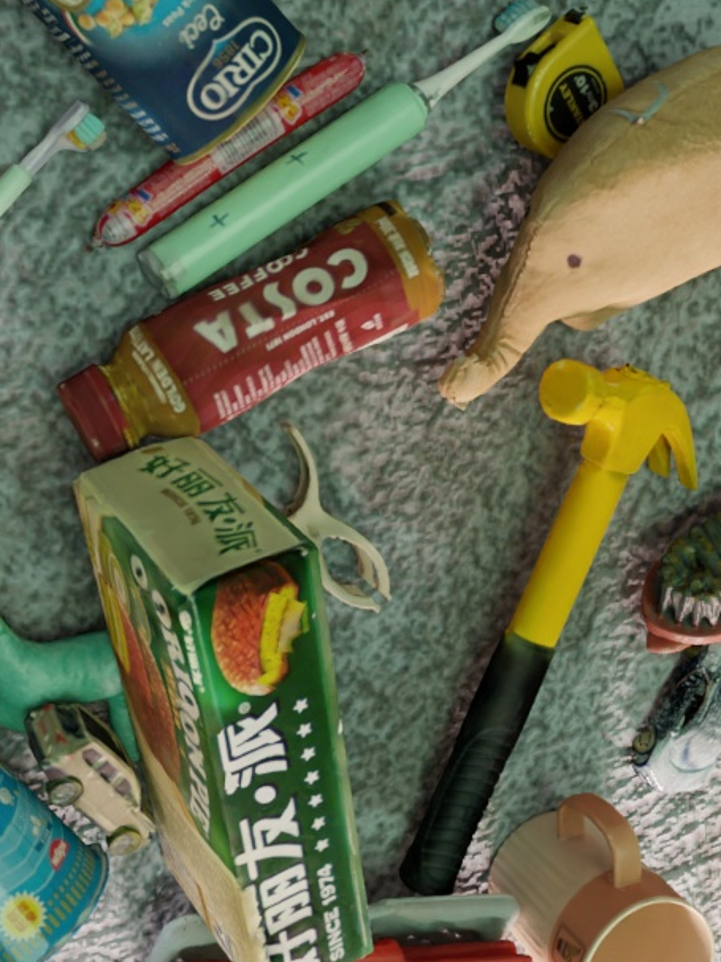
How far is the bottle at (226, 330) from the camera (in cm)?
64.9
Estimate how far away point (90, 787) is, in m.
0.658
